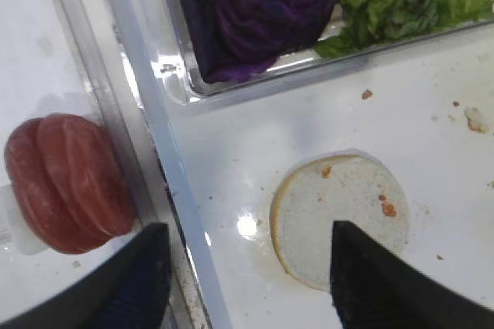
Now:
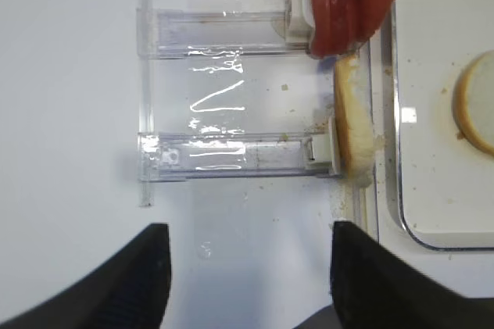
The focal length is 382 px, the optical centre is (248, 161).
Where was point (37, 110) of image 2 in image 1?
out of view
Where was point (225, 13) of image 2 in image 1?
out of view
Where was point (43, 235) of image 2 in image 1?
out of view
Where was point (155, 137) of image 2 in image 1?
out of view
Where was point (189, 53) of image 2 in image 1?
out of view
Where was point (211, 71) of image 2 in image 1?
out of view
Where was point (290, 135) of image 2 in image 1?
hidden
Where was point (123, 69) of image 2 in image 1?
out of view
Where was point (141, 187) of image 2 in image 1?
out of view
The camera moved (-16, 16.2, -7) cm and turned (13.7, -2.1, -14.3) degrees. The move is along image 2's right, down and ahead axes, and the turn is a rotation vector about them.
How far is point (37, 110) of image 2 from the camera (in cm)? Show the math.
Same point in image 1: out of view, so can't triangulate
Depth by eye ≈ 31.6 cm
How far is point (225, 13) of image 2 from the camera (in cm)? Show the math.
Same point in image 1: out of view, so can't triangulate
Depth by eye ≈ 32.1 cm
